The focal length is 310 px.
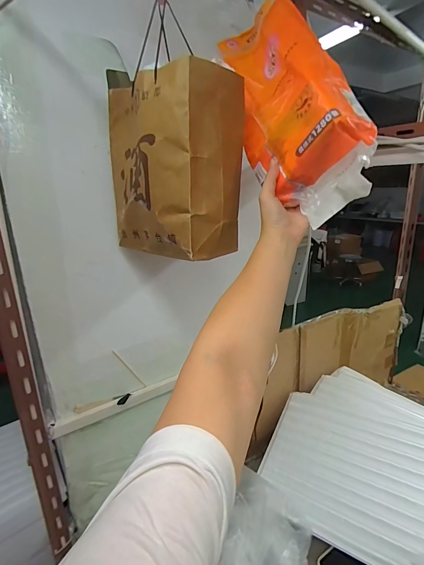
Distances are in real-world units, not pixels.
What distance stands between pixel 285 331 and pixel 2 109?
0.804 meters

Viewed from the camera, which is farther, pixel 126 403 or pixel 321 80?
pixel 126 403

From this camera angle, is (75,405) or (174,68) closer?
(174,68)

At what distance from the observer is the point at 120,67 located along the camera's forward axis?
0.510m

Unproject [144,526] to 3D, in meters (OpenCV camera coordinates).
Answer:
(-0.039, 0.141, 0.178)

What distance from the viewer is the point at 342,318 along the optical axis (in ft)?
3.376

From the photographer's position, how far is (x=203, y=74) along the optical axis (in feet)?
1.250

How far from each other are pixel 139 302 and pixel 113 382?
0.176 m

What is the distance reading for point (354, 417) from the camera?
843mm

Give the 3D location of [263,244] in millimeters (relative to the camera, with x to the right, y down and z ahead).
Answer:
(71, -53, 423)

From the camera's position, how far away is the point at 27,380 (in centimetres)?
49.5

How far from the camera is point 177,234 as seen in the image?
424 millimetres

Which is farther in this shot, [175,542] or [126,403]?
[126,403]

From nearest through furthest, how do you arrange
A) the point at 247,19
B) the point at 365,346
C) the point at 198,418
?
1. the point at 198,418
2. the point at 247,19
3. the point at 365,346

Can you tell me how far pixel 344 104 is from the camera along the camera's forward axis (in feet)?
1.272

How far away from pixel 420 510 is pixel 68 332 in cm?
80.4

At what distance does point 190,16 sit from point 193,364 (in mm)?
582

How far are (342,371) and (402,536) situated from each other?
457mm

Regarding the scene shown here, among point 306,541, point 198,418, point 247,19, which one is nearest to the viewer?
point 198,418

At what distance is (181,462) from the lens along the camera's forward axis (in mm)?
211

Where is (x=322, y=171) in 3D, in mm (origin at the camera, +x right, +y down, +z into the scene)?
(147, -147, 410)

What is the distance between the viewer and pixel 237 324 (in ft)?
1.010

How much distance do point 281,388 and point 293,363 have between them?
3.29 inches
